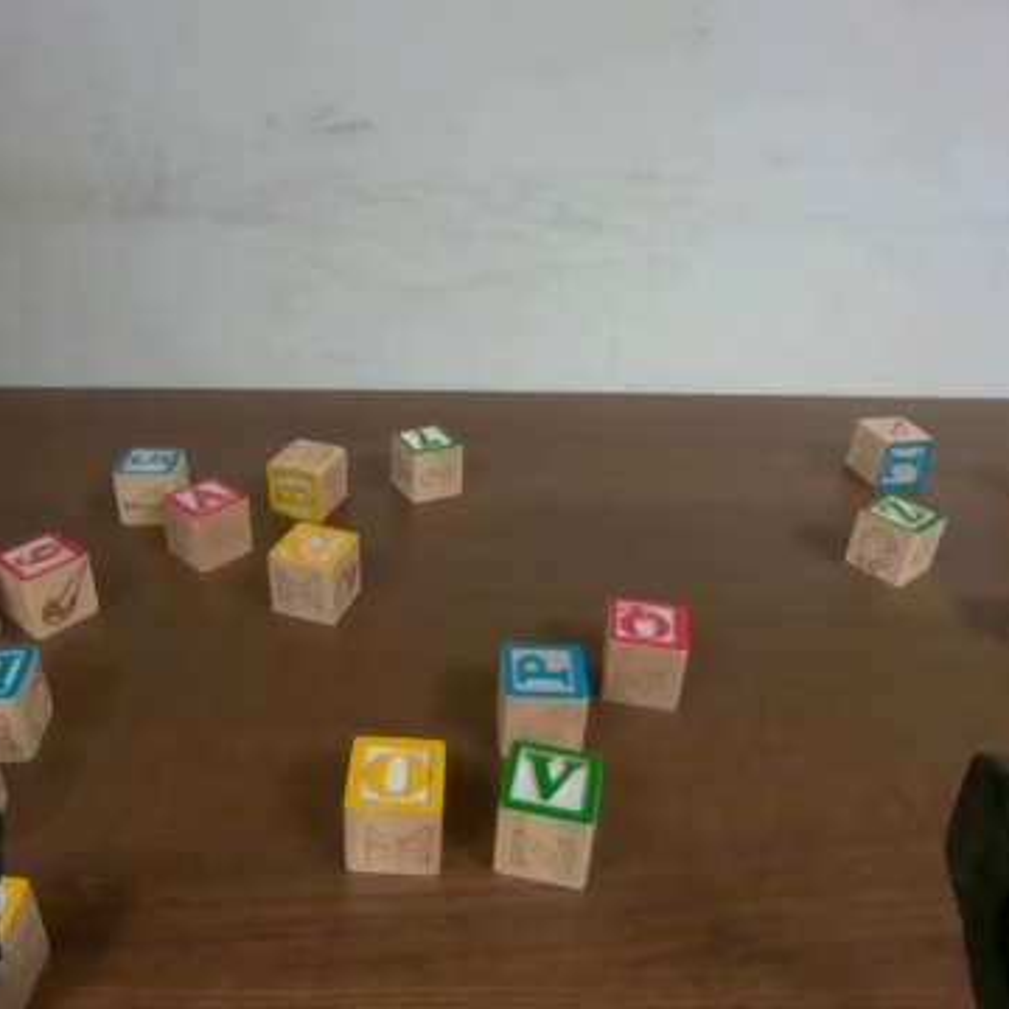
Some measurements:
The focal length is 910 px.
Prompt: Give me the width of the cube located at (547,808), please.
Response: 2.8 cm

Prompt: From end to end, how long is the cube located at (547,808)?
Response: 4.1 cm

